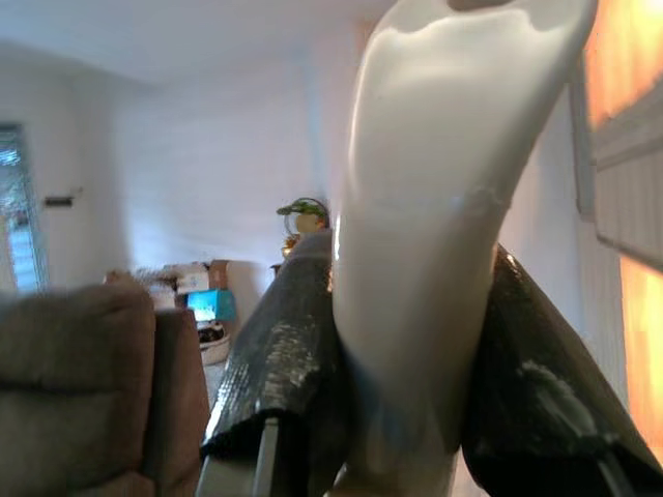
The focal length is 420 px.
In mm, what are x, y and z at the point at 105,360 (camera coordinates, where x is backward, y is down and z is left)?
(-878, 248, 478)

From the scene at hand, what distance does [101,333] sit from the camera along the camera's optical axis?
88.4cm

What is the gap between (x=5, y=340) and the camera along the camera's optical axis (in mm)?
928

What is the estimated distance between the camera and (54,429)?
866mm

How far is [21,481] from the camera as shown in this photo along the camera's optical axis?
85.7cm

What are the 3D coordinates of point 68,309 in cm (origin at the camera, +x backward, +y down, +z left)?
(-89.9, 14.3, 56.8)

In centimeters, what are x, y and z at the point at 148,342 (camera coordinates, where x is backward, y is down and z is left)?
(-93.9, 22.3, 41.3)

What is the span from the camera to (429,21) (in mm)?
62

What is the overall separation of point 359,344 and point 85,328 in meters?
0.996

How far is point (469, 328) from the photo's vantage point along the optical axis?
5.7cm

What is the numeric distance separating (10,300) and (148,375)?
359 millimetres

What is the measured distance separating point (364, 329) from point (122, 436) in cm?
101.0

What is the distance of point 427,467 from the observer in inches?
2.53

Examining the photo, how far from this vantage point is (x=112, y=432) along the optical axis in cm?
86.4

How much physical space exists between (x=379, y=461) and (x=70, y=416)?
1027 millimetres

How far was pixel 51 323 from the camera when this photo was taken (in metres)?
0.901

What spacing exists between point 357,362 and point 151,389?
1.017 metres
